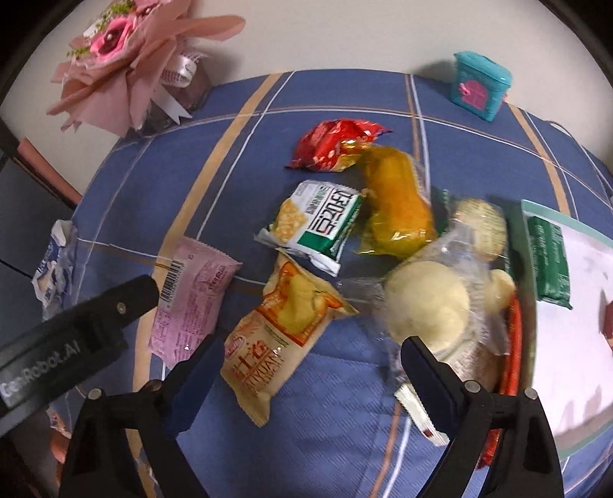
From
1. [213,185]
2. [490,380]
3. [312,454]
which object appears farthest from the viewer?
[213,185]

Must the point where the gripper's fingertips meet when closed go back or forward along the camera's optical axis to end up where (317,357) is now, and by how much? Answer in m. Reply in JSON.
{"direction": "forward", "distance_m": 0.024}

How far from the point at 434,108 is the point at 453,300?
0.876ft

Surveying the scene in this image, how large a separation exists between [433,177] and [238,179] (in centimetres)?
19.2

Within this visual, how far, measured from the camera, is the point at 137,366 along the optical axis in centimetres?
16.9

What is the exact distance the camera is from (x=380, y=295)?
0.431 ft

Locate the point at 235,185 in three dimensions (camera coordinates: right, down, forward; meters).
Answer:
(-0.076, -0.085, 0.221)

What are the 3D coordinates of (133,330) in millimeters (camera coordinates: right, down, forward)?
(-176, 61, 182)

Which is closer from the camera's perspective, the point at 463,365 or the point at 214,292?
the point at 463,365

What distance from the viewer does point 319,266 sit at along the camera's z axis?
6.04 inches

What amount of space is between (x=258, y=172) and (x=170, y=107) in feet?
0.75

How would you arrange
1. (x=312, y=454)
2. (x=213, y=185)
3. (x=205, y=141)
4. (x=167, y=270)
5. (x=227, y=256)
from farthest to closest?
(x=205, y=141) > (x=213, y=185) > (x=167, y=270) > (x=227, y=256) > (x=312, y=454)

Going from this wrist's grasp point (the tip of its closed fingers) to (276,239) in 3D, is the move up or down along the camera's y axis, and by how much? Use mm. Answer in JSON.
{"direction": "up", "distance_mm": 57}

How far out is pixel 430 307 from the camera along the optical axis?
11.7cm

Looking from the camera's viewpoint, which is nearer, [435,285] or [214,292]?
[435,285]

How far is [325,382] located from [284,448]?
6.0cm

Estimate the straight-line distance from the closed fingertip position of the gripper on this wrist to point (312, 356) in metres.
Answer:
0.03

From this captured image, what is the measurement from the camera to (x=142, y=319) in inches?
7.26

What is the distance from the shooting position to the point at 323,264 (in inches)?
6.01

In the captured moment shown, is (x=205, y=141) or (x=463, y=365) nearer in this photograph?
(x=463, y=365)

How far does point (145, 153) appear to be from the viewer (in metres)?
0.30

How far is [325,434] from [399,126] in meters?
0.30

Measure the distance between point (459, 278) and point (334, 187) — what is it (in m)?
0.11

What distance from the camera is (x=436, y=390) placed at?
70mm

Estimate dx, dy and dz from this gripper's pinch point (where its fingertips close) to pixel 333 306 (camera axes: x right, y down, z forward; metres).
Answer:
(0.013, -0.015, 0.007)

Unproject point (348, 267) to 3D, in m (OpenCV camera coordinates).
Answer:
(0.028, -0.002, 0.171)

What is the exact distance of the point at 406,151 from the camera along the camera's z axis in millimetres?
202
